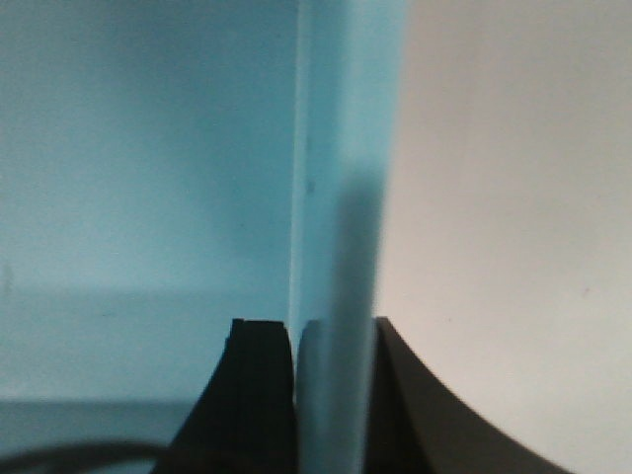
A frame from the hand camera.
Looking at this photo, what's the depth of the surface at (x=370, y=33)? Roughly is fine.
7 inches.
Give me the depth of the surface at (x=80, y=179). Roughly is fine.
7 inches.
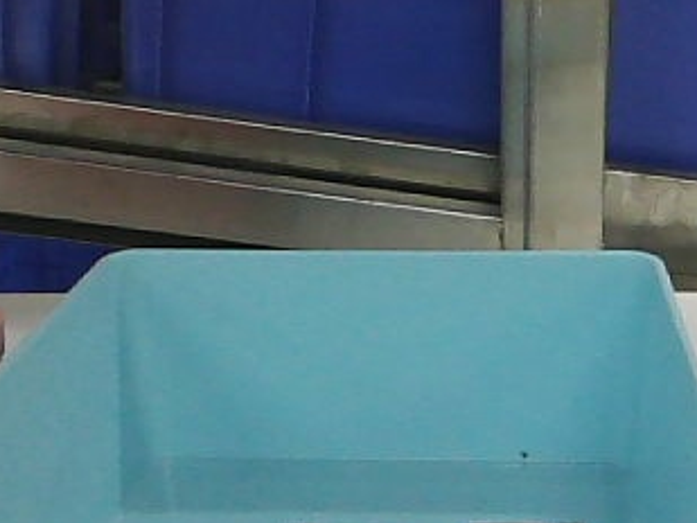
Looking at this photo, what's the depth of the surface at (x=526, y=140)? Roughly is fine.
25 inches.
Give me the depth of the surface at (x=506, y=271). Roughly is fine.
18 inches.
